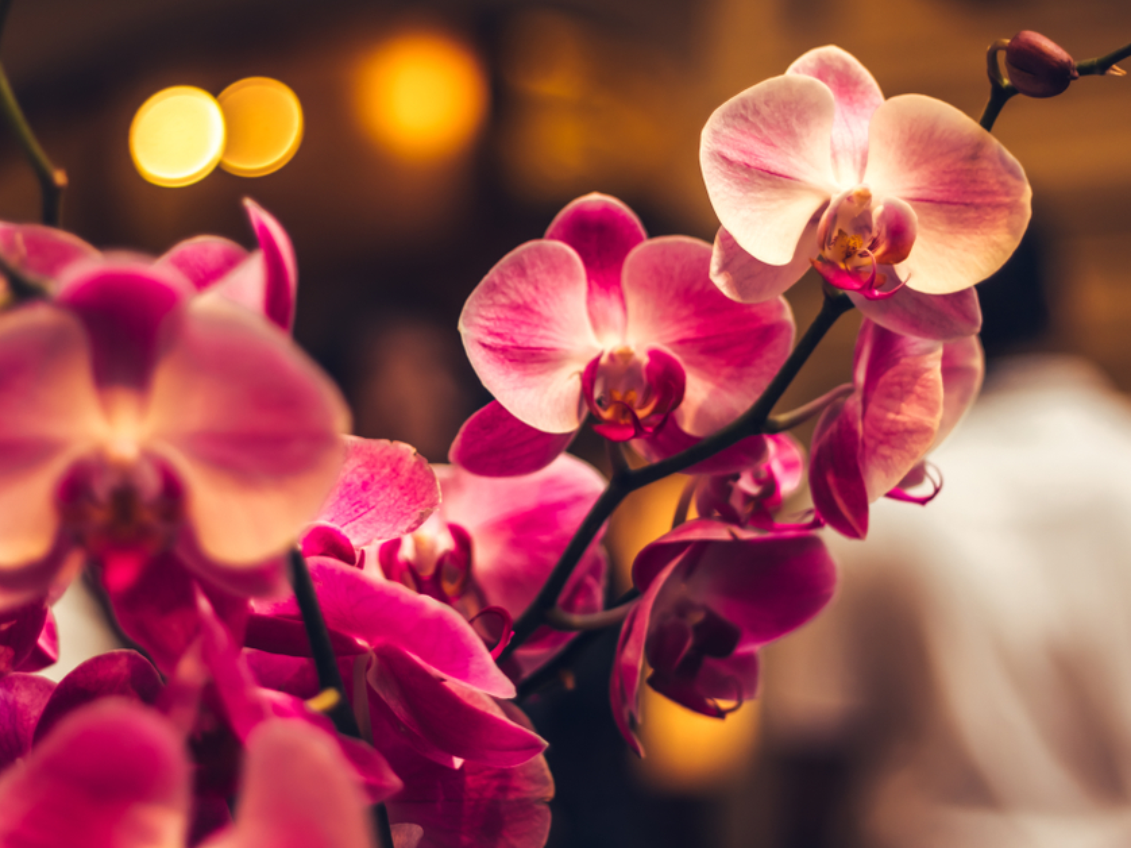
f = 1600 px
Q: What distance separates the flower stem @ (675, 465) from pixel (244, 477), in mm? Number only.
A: 172
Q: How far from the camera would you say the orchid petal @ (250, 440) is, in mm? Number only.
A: 323
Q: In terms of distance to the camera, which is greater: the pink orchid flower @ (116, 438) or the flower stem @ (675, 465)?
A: flower stem
